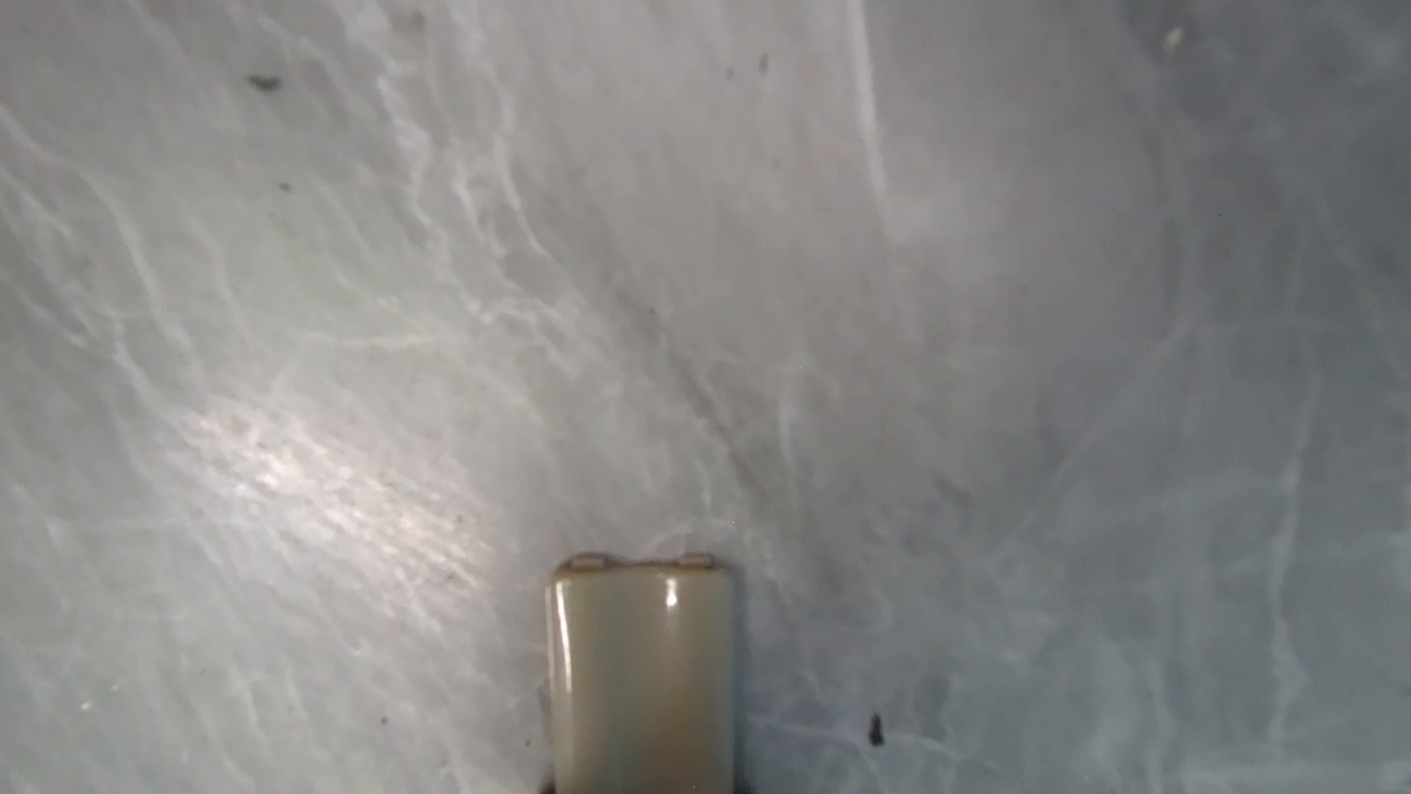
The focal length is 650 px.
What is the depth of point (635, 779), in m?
0.085
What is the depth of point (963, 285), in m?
0.072
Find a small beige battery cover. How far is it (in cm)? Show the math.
Pixel: (644, 631)
Opposite edges: (554, 767), (733, 767)
Apparent size = 733 − 554 = 179 px
Physical size ≈ 2.4 cm
Distance from the camera = focal length × physical size / apparent size = 650 × 2.4 / 179 = 8.7 cm
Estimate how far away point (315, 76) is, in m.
0.065
